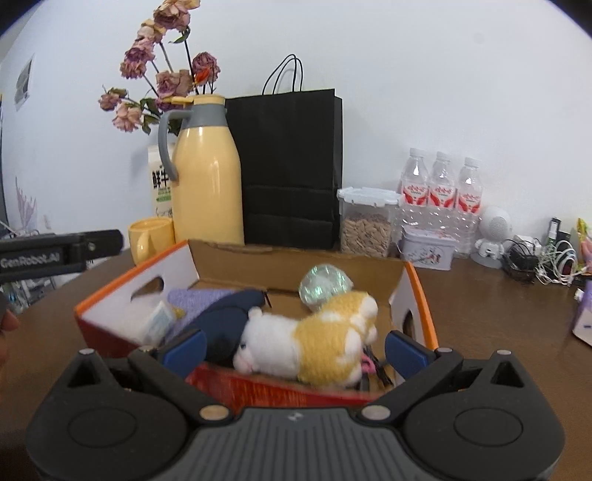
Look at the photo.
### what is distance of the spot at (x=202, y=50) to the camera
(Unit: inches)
22.1 inches

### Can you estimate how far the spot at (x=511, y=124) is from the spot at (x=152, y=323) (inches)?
30.4 inches

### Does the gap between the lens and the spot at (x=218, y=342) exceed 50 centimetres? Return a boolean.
false

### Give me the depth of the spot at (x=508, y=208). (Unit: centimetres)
50.7 centimetres

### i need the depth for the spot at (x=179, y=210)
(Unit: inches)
18.4 inches

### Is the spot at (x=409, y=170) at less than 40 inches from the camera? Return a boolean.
true

